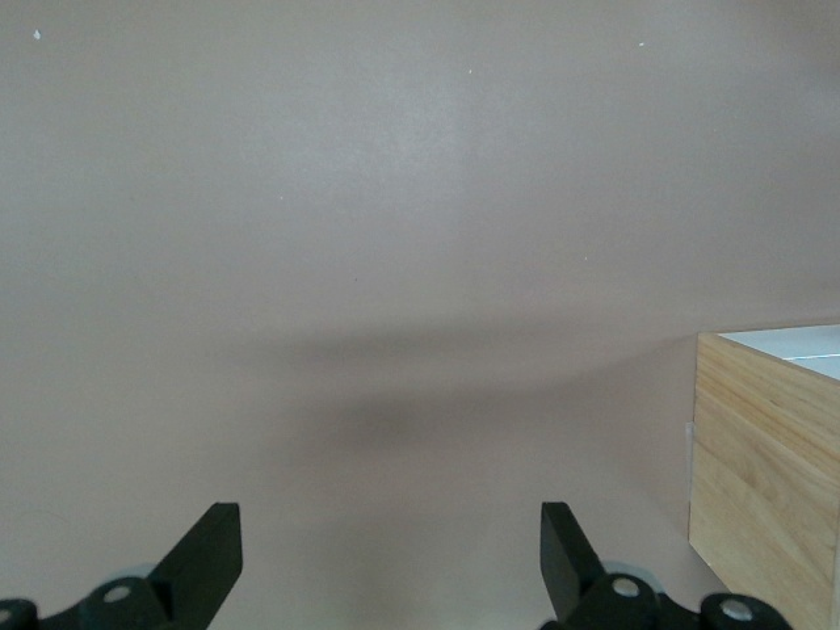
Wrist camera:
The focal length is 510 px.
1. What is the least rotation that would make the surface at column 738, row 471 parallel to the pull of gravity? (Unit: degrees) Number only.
0
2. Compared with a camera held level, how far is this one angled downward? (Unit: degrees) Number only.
79
